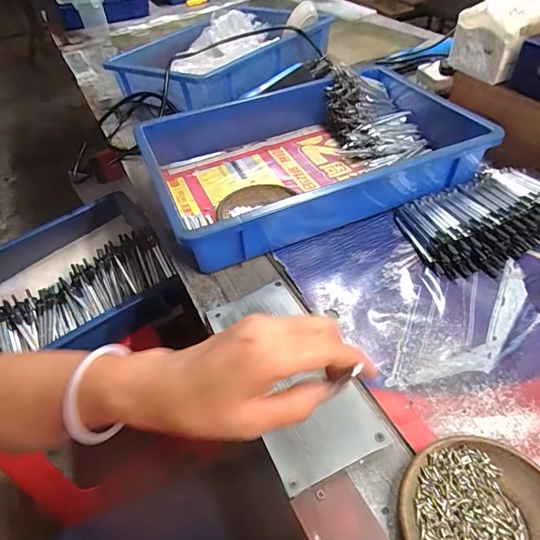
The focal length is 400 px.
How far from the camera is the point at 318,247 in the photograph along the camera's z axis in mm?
491

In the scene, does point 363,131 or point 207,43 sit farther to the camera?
point 207,43

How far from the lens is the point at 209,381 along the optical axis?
0.22 metres

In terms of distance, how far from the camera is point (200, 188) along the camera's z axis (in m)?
0.59

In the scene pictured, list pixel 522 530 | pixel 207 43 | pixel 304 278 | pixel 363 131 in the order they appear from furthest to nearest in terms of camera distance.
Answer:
1. pixel 207 43
2. pixel 363 131
3. pixel 304 278
4. pixel 522 530

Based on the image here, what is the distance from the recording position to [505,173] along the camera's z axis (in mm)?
531

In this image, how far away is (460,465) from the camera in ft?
0.98

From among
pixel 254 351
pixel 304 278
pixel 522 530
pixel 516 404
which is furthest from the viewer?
pixel 304 278

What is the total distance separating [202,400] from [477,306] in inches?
12.67

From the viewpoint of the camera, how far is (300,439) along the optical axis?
1.054ft

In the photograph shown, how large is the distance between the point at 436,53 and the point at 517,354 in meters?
0.60

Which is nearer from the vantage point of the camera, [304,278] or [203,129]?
[304,278]

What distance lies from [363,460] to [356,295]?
0.17m

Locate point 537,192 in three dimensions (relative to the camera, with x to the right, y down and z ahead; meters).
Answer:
(0.333, -0.097, 0.494)

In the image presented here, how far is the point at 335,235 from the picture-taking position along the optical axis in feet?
1.65

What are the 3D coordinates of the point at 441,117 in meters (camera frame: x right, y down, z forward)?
(0.261, -0.232, 0.603)

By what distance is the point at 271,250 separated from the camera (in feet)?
1.58

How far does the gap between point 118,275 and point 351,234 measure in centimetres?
35.9

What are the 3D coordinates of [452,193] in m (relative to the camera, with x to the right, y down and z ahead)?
(0.236, -0.099, 0.512)

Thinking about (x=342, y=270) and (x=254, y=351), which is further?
(x=342, y=270)

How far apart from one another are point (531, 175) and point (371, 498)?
17.87 inches

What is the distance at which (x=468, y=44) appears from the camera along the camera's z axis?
537 millimetres

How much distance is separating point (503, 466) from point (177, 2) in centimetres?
138.6
